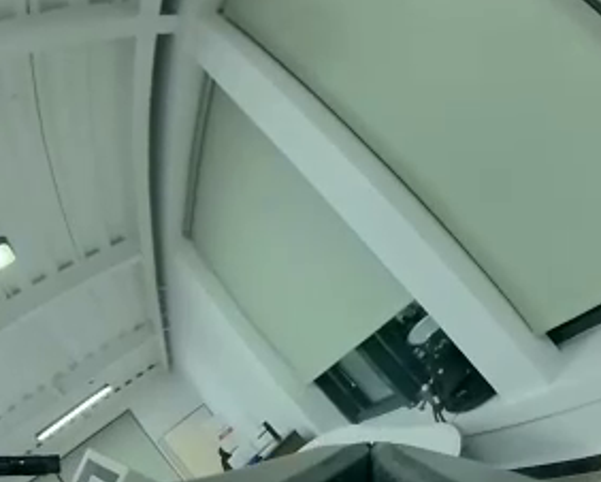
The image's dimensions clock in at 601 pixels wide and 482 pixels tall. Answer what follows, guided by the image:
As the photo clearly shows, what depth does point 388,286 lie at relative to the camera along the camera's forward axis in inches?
48.30

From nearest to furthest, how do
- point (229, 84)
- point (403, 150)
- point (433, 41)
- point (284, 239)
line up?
point (433, 41), point (403, 150), point (229, 84), point (284, 239)

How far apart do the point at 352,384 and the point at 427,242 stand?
155.5cm

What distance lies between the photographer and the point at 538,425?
2.345 ft

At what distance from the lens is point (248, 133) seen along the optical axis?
61.21 inches

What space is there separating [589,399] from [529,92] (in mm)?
838

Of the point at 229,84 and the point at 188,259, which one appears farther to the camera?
the point at 188,259

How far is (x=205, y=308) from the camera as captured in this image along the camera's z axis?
2.493 meters

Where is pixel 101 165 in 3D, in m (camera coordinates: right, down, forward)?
(-1.227, -0.477, 1.918)

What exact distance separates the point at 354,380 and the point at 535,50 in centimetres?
203.4

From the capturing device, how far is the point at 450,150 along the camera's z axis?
81.7 centimetres

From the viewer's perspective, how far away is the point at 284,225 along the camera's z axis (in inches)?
62.45

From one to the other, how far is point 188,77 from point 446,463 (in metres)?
1.824

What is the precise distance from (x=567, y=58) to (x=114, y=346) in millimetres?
4517

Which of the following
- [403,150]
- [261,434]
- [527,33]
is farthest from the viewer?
[261,434]

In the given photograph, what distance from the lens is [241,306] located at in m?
2.297

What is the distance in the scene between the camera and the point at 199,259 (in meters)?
2.498

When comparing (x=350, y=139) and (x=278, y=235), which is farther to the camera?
(x=278, y=235)

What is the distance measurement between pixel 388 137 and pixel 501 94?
363 millimetres

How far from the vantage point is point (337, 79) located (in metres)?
1.031

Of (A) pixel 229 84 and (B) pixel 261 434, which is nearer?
(A) pixel 229 84

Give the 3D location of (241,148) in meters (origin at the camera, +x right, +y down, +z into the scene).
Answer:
(-0.297, -0.460, 1.630)

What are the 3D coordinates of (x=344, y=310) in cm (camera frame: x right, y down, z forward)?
(20.0, 32.6, 148.1)
